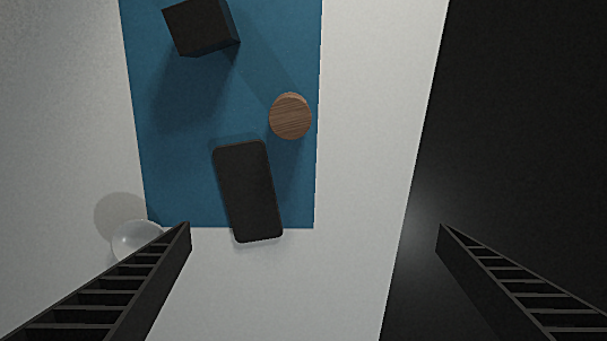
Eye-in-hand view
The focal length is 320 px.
Along the viewing direction, how far away is the surface at <174, 60>? I need it in inches.
16.2 inches
What depth does the camera see the phone located at <248, 190> at? I need it in inches.
18.2 inches
Distance of the block located at <201, 25> from the lens? I need it in inches.
13.3 inches
Judge whether the cylinder located at <289, 116> lies more than 7 inches away from the camera. Return a boolean.
True
What is the range offset of the surface at <389, 277> behind the surface at <206, 94>? I need it in inches.
3.9 inches
